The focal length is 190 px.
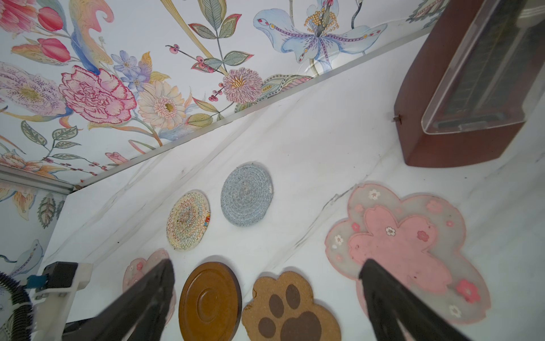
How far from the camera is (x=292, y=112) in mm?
374

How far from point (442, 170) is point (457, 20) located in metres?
0.162

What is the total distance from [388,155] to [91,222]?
0.707 m

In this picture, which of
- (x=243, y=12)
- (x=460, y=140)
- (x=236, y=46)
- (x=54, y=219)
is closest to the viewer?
(x=460, y=140)

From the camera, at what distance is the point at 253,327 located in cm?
25.4

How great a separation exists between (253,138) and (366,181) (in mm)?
218

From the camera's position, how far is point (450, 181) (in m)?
0.231

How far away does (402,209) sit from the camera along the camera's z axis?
24.0cm

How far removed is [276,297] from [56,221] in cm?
81.1

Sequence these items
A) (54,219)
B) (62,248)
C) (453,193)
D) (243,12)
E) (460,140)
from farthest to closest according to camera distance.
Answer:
(54,219) → (62,248) → (243,12) → (453,193) → (460,140)

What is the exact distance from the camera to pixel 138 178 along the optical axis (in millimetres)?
505

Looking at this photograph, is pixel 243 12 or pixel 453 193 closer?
pixel 453 193

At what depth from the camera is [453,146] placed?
0.208 metres

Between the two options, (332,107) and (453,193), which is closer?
(453,193)

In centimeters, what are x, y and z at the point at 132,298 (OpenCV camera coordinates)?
(-4.8, 4.7, 6.9)

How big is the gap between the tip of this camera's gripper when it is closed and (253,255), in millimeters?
219

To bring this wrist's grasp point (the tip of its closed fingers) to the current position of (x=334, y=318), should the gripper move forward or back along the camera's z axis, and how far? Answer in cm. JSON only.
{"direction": "forward", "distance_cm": 13.2}

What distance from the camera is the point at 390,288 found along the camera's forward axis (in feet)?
0.243

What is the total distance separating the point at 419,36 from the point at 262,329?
0.507 m

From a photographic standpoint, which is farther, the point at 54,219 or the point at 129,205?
the point at 54,219

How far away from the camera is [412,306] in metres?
0.064

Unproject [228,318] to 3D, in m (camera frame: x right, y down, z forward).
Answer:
(-0.051, 0.206, 0.267)

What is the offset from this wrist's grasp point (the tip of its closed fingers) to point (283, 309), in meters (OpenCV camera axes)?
(0.025, 0.129, 0.153)

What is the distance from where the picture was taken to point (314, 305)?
237mm

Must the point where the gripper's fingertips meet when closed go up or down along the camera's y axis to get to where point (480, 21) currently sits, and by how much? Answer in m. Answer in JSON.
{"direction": "up", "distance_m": 0.140}

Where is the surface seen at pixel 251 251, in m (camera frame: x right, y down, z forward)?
(-0.021, 0.132, 0.299)

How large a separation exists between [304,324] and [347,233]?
116 millimetres
